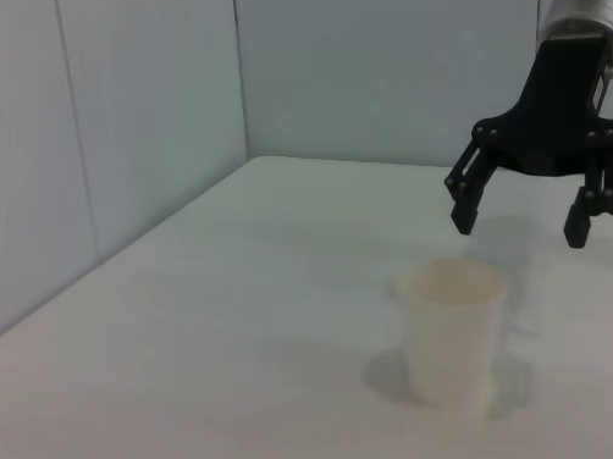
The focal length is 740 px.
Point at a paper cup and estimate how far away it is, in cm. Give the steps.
Location: (451, 339)
Edges: (439, 408), (455, 258)
Apparent size = sqrt((455 - 439)**2 + (408 - 258)**2) = 151 px
True size ~ 10.0 cm
Distance from the camera = focal length * true size / apparent size = 740 * 10.0 / 151 = 49.0 cm
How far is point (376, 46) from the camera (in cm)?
94.5
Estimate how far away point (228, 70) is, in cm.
98.4
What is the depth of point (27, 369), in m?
0.556
